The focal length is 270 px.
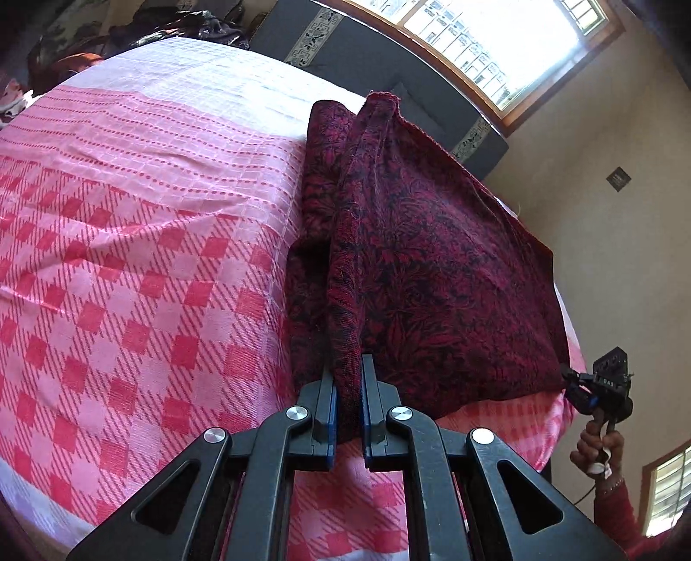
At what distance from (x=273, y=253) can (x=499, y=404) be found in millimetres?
227

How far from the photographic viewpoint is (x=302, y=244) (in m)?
0.146

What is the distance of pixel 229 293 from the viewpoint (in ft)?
0.381

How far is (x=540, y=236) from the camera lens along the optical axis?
169.4 cm

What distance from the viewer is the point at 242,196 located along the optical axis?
0.491 ft

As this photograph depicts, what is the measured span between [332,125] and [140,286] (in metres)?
0.192

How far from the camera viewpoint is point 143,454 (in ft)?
0.215

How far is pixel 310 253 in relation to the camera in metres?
0.147

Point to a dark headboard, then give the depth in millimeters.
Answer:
(388, 65), 927 millimeters

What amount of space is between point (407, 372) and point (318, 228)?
0.097 meters

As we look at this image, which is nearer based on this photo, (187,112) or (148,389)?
(148,389)

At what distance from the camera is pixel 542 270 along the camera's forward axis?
341 mm

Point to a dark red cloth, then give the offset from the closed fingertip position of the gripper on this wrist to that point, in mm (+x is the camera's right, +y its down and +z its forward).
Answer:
[432, 268], offset (54, -51, 34)

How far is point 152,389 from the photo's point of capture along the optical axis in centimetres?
8.1

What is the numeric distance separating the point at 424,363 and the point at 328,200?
114mm

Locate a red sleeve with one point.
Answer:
(622, 509)

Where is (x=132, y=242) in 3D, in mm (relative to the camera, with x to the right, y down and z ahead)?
(-108, -26, 101)

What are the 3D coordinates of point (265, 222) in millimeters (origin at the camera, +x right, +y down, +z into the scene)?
(-47, -41, 145)

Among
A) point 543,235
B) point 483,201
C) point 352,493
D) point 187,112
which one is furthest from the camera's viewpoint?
point 543,235

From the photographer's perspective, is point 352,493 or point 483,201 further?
point 483,201
